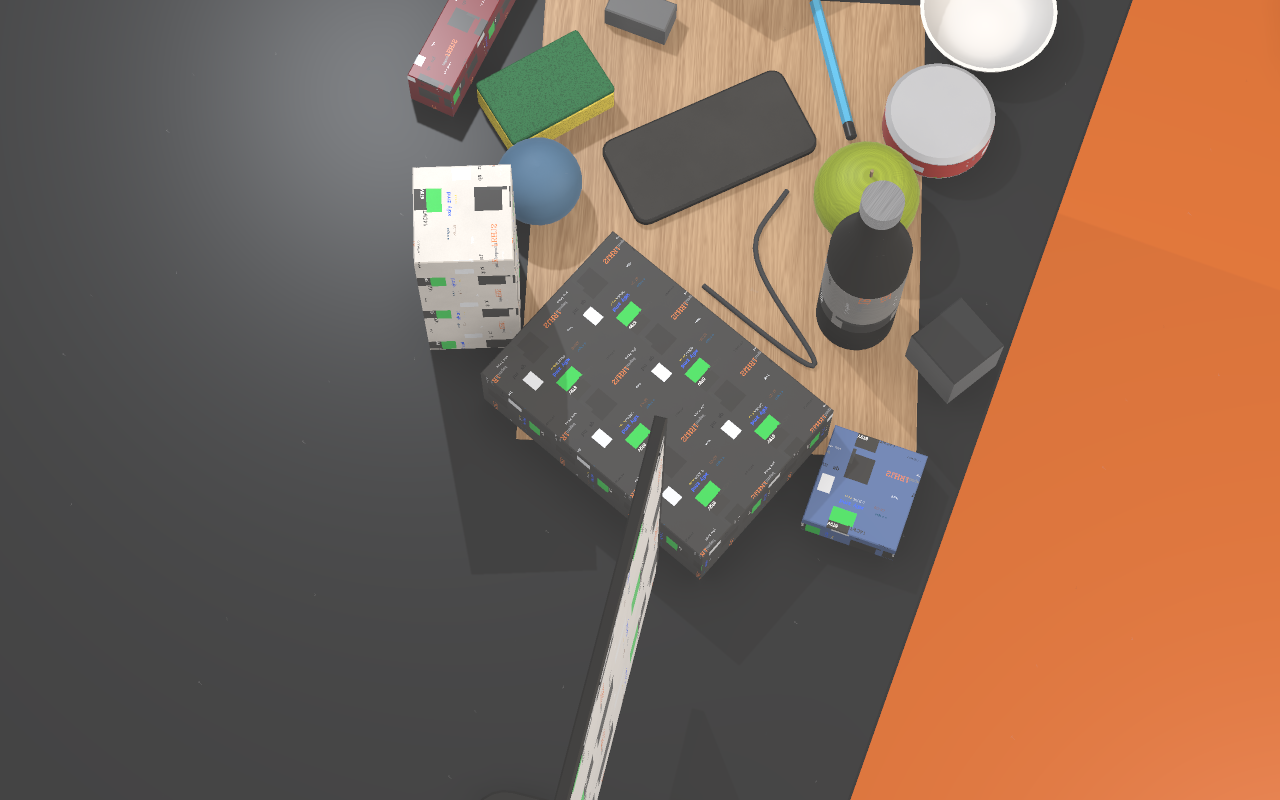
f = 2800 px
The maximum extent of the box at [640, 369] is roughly 0.7 ft.
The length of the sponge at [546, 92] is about 0.3 ft.
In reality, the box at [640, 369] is 0.5 ft wide.
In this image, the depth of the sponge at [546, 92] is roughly 7.1 ft.
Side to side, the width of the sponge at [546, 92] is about 0.2 ft.
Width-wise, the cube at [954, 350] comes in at 0.2 ft.
